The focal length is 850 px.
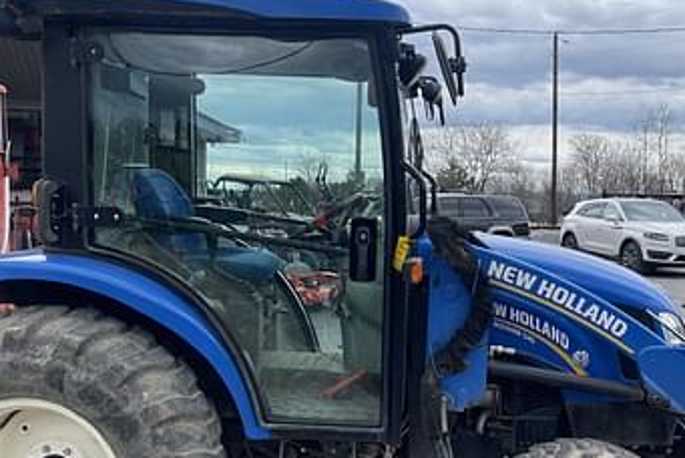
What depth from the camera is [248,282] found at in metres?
3.35

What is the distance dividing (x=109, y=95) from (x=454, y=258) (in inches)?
57.3

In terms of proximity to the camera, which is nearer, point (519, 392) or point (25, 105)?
point (519, 392)

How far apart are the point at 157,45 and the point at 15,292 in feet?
3.72

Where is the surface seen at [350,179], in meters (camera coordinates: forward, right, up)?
(3.29, 0.03, 0.19)

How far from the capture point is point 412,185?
135 inches

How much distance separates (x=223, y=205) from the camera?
3.35 meters

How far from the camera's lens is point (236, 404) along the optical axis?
3.27 meters

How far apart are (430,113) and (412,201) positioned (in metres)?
0.53

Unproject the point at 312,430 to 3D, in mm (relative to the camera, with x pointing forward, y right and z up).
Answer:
(3267, -118, -786)

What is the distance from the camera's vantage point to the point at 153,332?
3351 mm

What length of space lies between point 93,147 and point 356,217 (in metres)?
1.04

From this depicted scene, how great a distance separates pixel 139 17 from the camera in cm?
324

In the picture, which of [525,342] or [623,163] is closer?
[525,342]

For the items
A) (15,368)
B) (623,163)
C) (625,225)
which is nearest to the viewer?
(15,368)

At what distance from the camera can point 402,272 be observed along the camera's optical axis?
10.6 feet

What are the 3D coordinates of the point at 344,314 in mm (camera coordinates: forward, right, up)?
(3331, 9, -337)

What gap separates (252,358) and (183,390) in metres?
0.31

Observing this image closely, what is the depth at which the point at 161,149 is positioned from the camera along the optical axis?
3350 mm

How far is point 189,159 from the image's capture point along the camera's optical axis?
336cm

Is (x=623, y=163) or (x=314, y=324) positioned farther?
(x=623, y=163)

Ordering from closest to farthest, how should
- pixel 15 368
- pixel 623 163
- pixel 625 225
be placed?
pixel 15 368
pixel 625 225
pixel 623 163

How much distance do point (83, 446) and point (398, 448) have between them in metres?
1.24
